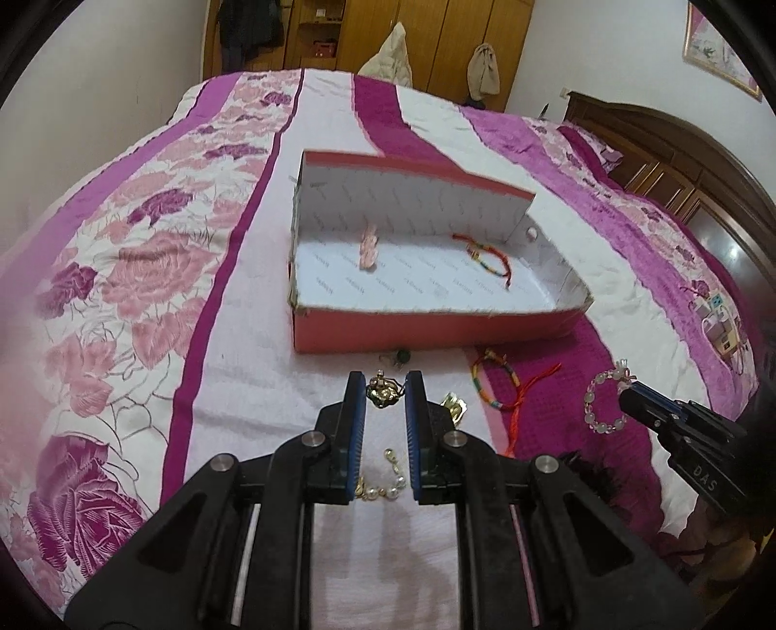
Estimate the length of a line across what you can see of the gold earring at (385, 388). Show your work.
Physical size: about 1.4 cm
Edge pixels: (374, 405), (392, 378)
Size in the image = sqrt((392 - 374)^2 + (405 - 378)^2) = 32 px
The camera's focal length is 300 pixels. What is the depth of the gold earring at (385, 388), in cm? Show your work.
Depth = focal length * physical size / size in the image = 300 * 1.4 / 32 = 13.1 cm
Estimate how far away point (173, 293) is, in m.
0.21
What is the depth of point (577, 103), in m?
1.32
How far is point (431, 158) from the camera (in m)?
0.57
